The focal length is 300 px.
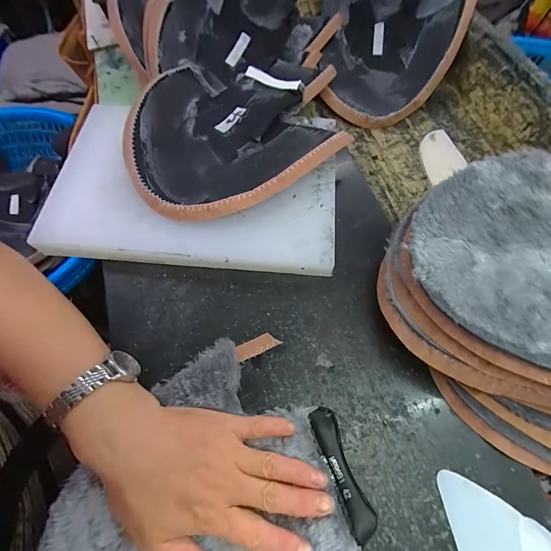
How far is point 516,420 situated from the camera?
0.784ft

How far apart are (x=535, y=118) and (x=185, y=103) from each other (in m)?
0.42

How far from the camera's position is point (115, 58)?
0.56 meters

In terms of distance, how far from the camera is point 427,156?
0.41 metres

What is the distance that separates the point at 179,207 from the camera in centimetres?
29.9

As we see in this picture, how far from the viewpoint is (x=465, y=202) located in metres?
0.25

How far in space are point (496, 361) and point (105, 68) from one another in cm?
70.4

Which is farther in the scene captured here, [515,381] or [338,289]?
[338,289]

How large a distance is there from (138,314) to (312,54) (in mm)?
447

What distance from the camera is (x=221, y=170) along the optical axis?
319 mm

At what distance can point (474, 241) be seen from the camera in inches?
9.37

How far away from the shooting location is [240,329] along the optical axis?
28.9 centimetres

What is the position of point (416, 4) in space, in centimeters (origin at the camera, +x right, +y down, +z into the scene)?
(19.7, -37.9, 42.6)

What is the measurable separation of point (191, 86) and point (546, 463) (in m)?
0.52

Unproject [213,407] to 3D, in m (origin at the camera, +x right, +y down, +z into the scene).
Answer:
(-0.050, 0.106, 0.245)

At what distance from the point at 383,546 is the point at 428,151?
0.44m

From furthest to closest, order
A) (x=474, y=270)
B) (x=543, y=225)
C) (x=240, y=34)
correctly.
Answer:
(x=240, y=34) → (x=543, y=225) → (x=474, y=270)

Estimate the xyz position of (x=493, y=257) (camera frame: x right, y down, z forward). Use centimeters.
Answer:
(16.6, -1.4, 23.3)

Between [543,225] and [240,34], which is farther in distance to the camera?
[240,34]

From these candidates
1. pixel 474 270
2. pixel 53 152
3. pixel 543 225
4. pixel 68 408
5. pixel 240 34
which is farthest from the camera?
pixel 53 152

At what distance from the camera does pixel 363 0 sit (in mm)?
441

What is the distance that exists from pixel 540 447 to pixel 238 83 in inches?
18.98

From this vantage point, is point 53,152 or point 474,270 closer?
point 474,270
